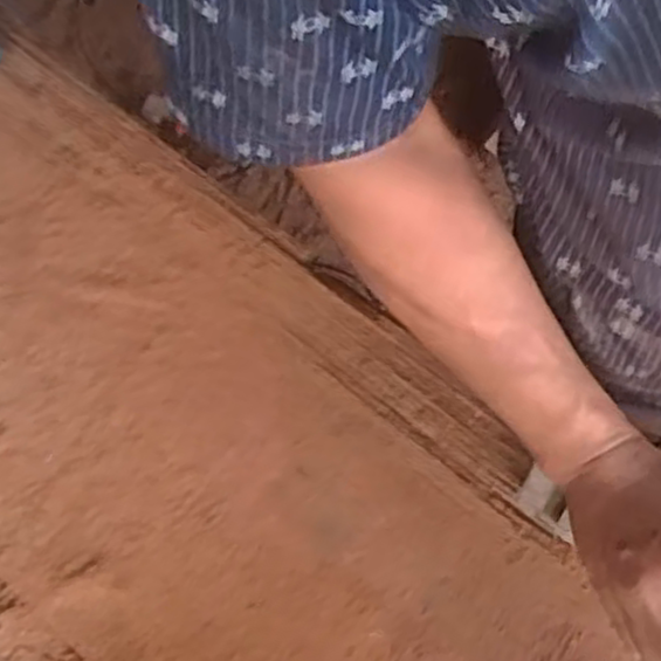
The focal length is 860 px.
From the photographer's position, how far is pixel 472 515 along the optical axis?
2.207 ft

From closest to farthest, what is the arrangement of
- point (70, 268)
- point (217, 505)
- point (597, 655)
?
point (597, 655) → point (217, 505) → point (70, 268)

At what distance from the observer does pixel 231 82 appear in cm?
36.5

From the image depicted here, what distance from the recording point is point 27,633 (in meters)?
0.647

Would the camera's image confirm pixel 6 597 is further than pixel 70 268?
No

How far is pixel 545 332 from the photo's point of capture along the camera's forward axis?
1.527 ft

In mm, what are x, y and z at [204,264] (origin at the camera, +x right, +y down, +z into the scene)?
(-110, -56, 794)

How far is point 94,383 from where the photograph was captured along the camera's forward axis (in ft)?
2.400

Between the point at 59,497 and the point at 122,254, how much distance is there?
230mm

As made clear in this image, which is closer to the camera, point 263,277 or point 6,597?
point 6,597

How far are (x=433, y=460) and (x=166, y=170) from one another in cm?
38.2

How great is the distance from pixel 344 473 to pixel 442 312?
25.9cm

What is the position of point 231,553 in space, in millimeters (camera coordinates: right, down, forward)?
(-73, 170, 653)

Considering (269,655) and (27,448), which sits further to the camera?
(27,448)

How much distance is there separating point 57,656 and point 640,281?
0.494 meters

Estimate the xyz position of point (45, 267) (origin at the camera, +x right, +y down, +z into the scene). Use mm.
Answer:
(-246, -52, 787)

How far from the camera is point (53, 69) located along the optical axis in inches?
35.40

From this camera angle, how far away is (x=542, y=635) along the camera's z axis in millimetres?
622

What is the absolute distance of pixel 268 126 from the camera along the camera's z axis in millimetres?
384

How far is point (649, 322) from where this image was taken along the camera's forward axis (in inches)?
17.68

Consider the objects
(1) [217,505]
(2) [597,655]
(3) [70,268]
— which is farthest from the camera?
(3) [70,268]

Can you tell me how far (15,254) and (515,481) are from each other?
1.562 feet

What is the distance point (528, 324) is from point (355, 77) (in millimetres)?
175
